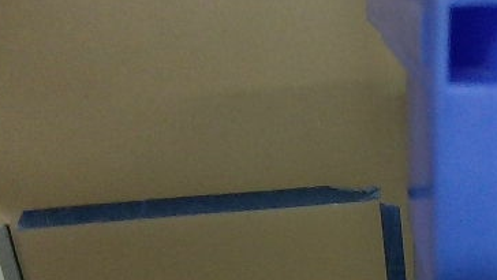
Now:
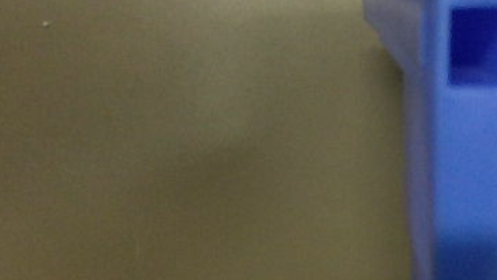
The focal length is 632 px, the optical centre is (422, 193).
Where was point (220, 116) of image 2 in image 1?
out of view
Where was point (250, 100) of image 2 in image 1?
out of view
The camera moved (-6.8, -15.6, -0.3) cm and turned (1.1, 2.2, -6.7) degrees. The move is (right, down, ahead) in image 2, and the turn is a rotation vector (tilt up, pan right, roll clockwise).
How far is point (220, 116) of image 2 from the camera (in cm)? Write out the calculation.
In image 1: out of view, so can't triangulate
Estimated depth ≈ 25.8 cm
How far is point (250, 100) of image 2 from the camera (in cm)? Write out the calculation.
In image 1: out of view, so can't triangulate
Estimated depth ≈ 25.7 cm
